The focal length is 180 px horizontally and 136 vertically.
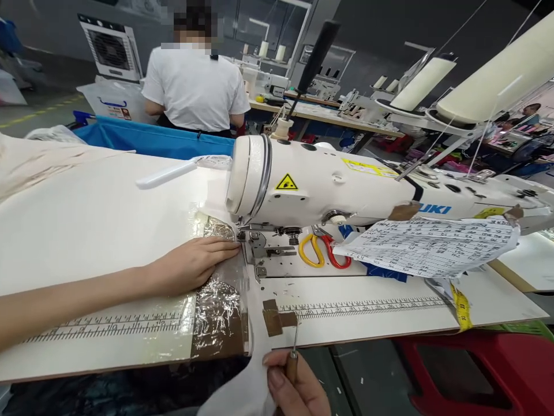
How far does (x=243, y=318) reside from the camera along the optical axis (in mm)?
245

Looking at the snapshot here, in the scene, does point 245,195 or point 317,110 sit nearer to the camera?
point 245,195

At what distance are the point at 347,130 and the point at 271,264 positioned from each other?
2.010 m

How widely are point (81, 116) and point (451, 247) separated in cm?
109.1

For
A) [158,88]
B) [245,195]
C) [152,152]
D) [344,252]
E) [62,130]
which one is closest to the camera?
[245,195]

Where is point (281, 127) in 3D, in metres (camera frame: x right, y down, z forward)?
(0.004, -0.106, 0.185)

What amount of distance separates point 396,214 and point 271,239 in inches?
8.83

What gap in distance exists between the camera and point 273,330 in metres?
0.250

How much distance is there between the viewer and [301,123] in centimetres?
164.2

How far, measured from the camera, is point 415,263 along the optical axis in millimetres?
314

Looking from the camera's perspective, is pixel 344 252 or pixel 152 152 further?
pixel 152 152

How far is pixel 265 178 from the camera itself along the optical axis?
0.160 m

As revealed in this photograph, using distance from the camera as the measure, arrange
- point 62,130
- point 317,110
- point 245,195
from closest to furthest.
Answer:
point 245,195 < point 62,130 < point 317,110

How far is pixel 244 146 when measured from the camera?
6.32 inches

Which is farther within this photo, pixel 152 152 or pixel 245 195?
pixel 152 152

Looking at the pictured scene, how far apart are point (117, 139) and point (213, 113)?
0.453 m

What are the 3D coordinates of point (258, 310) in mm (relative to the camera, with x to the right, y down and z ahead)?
(-27, 189, 253)

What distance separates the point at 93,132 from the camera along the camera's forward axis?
1.982 feet

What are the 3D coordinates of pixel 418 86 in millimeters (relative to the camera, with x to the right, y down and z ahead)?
(288, -332, 407)

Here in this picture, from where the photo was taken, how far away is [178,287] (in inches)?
8.54

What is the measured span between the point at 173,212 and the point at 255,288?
0.237 metres

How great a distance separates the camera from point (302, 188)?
0.567 feet

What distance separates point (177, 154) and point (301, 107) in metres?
1.189
